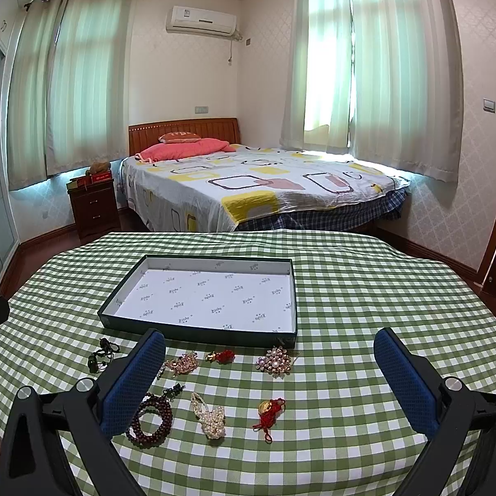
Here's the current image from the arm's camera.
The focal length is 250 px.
What width must the gripper clear to close on the flower brooch at (x=274, y=363) in meters?

0.042

For the red knot and the red charm, whose distance to the camera is larger?

red knot

